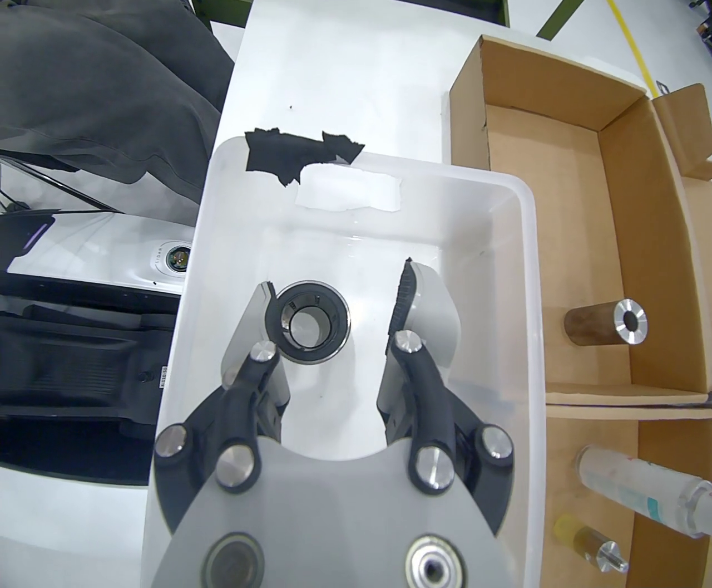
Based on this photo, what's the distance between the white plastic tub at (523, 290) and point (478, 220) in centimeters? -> Estimated: 7.0 cm.
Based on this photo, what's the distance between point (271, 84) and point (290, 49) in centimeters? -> Estimated: 5.6 cm.
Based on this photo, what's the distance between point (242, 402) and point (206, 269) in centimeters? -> Estimated: 8.8 cm.
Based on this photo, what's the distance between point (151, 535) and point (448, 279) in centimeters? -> Estimated: 25.5 cm.
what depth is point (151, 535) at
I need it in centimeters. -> 10.8 cm, roughly.
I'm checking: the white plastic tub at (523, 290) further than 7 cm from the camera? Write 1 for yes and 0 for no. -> 1
